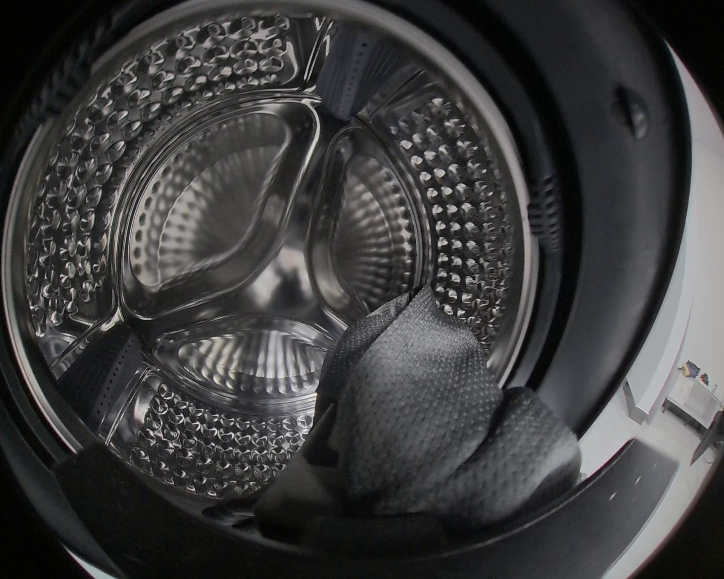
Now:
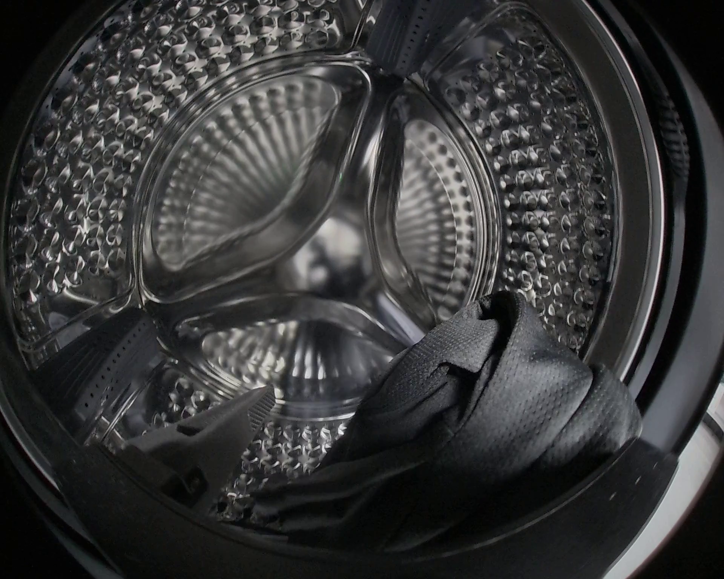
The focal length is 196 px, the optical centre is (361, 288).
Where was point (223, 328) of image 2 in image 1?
[195, 340]
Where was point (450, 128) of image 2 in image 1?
[391, 160]
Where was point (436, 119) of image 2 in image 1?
[379, 153]
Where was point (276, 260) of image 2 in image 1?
[240, 283]
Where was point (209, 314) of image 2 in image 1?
[183, 329]
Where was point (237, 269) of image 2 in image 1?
[207, 291]
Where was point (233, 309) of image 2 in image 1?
[204, 324]
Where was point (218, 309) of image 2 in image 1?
[191, 324]
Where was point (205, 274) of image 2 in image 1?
[179, 295]
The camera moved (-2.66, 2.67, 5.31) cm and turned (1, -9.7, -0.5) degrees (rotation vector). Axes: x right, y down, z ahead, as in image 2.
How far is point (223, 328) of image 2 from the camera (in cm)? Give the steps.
Same point in image 1: (195, 340)
Lens distortion: too large to triangulate
Depth by eye ≈ 21.2 cm
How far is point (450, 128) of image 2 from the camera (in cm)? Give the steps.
Same point in image 1: (391, 160)
Lens distortion: too large to triangulate
Depth by eye ≈ 20.7 cm
